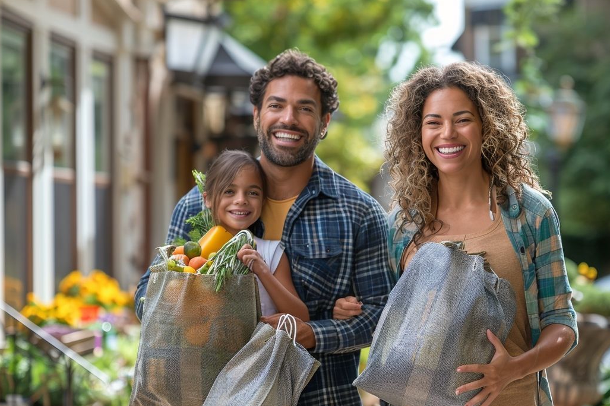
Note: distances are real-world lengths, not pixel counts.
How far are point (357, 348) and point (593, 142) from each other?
42008 mm

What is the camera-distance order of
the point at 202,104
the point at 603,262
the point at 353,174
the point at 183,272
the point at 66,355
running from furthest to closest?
the point at 603,262 > the point at 353,174 > the point at 202,104 > the point at 66,355 > the point at 183,272

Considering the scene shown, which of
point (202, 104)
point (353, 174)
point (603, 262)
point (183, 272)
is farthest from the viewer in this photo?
point (603, 262)

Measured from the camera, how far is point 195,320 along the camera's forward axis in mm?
5624

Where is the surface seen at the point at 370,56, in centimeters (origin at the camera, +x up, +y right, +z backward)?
(297, 133, -3772)

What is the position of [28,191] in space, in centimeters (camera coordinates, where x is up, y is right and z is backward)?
(9, -223, -1505)

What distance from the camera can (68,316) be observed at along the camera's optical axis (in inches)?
535

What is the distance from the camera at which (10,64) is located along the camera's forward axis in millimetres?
14473

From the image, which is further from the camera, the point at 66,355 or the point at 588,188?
the point at 588,188

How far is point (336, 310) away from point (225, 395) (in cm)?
79

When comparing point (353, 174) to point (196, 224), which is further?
point (353, 174)

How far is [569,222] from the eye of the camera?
5027 centimetres

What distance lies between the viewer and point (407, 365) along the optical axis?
17.7 feet

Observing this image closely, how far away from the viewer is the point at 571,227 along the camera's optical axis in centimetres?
5049

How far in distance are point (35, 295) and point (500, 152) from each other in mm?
9861

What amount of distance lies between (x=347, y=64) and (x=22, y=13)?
24792mm

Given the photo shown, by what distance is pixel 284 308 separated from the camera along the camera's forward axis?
6076 mm

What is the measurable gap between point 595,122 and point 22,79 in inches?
1324

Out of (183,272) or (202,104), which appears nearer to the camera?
(183,272)

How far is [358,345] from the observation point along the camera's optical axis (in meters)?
6.24

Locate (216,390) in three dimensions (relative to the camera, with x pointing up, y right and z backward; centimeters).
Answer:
(-56, -27, -560)

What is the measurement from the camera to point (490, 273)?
5534 millimetres

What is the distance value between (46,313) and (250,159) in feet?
23.8
